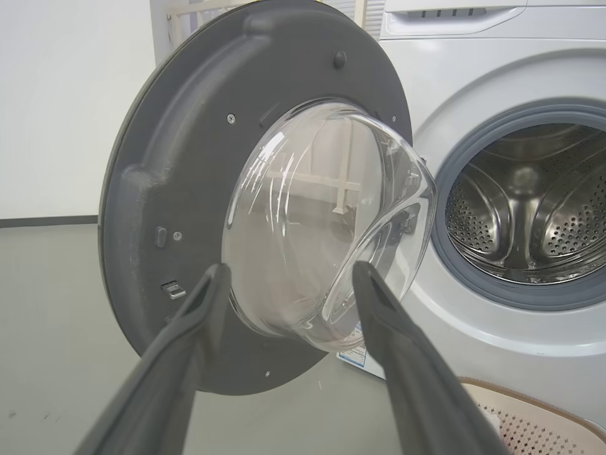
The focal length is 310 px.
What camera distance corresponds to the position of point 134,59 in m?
1.105

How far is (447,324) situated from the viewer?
0.591m

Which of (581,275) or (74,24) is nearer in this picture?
(581,275)

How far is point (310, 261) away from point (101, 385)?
0.676m

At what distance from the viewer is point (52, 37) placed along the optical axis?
972 millimetres

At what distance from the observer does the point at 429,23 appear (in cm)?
45.0

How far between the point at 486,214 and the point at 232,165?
0.789 metres

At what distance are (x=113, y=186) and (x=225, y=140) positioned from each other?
0.086 m

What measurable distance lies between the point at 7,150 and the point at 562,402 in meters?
1.718

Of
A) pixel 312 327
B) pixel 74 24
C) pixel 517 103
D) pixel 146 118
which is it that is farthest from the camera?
pixel 74 24

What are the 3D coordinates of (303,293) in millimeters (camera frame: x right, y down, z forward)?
(1, 65, 301)

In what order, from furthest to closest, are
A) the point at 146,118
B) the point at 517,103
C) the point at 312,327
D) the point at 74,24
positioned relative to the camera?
the point at 74,24 → the point at 517,103 → the point at 312,327 → the point at 146,118

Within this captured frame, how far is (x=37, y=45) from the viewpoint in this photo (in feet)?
3.157

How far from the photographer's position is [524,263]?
0.797 meters

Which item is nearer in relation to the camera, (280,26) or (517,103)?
(280,26)

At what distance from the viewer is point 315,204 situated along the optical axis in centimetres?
29.7

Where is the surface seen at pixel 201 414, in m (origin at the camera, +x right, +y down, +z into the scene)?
(-0.208, 0.385, 0.624)

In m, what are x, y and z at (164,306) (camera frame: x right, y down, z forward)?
(-0.104, 0.059, 0.227)

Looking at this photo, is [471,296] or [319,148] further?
[471,296]

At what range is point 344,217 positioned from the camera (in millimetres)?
322

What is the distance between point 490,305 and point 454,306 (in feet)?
0.194

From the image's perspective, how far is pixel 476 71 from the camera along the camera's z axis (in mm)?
440

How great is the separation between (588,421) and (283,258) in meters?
0.626
